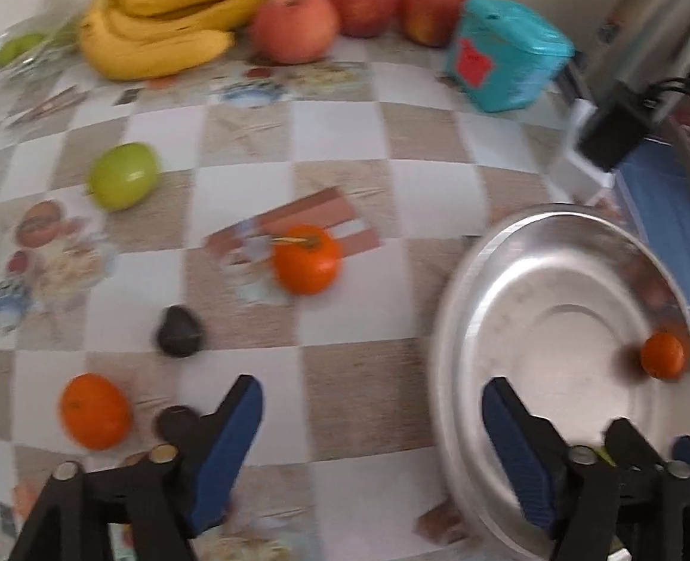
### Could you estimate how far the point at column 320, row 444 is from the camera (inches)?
about 6.8 in

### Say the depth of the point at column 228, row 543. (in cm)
about 14.7 cm

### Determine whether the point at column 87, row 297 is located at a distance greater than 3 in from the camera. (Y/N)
Y

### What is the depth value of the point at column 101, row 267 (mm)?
about 195 mm

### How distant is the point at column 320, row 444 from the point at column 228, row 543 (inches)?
about 3.0 in

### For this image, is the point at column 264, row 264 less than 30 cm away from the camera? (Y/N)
Y

